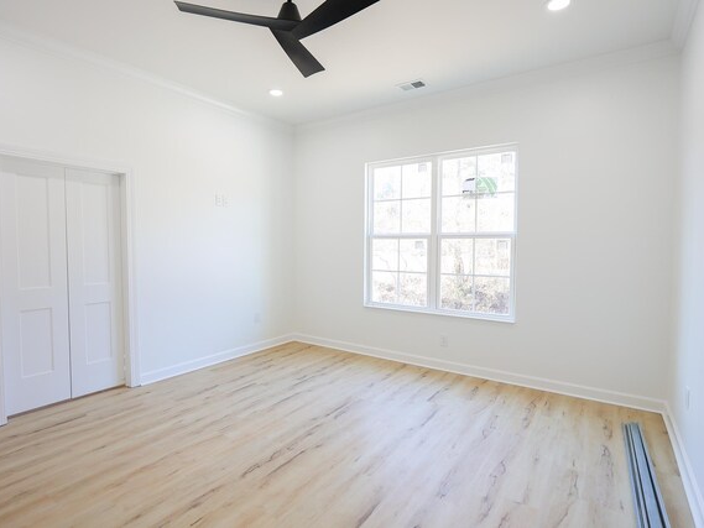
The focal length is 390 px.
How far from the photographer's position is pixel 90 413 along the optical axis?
10.1 ft

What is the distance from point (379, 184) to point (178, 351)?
2.94 metres

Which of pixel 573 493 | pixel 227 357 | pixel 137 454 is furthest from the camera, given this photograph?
pixel 227 357

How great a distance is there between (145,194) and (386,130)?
8.76ft

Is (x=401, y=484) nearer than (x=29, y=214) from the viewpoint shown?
Yes

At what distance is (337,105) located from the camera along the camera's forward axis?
4465 mm

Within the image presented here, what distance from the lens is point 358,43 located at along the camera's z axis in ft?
10.00

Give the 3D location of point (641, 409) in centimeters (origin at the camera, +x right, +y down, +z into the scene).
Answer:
(234, 118, 312)

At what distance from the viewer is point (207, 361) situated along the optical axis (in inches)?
169

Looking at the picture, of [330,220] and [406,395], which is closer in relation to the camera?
[406,395]

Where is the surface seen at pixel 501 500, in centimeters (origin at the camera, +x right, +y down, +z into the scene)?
(80, 126, 206)

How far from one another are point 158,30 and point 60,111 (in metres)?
1.09

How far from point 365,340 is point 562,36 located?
11.6 ft

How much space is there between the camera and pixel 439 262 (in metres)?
4.24

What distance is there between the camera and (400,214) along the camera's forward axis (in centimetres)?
456

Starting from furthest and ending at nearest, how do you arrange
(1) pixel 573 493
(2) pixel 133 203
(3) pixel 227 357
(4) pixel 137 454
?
1. (3) pixel 227 357
2. (2) pixel 133 203
3. (4) pixel 137 454
4. (1) pixel 573 493

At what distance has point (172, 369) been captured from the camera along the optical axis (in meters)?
3.97

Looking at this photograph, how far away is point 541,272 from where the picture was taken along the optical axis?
3577 mm

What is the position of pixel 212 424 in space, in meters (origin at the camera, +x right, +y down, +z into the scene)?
(-1.06, 1.22, 2.92)

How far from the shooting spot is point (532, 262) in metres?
3.62

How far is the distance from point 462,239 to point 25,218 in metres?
3.87

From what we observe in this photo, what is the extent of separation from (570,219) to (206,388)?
3.67 m

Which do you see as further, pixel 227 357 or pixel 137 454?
pixel 227 357
